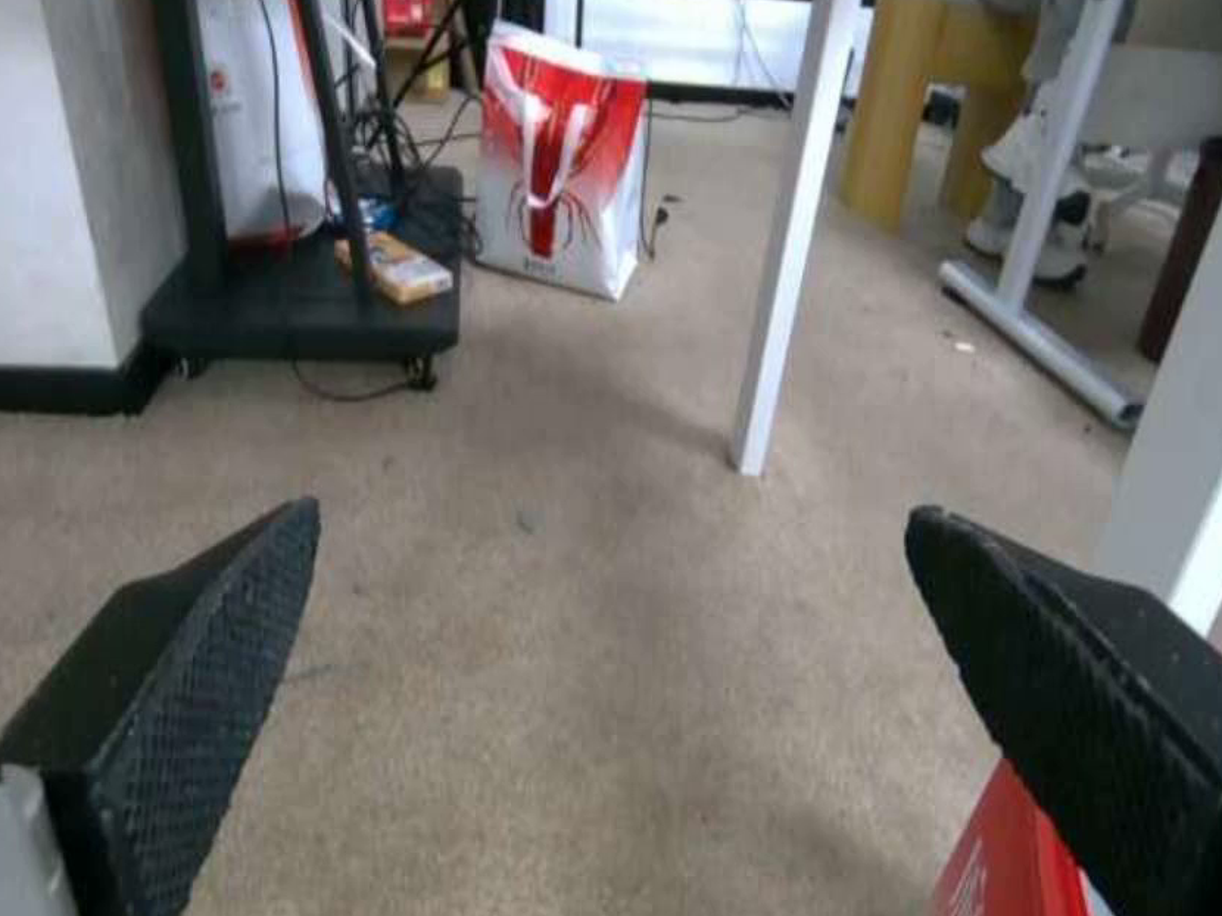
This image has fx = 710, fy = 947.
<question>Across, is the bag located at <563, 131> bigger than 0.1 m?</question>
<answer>yes</answer>
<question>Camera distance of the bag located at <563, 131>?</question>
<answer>1.21 m</answer>
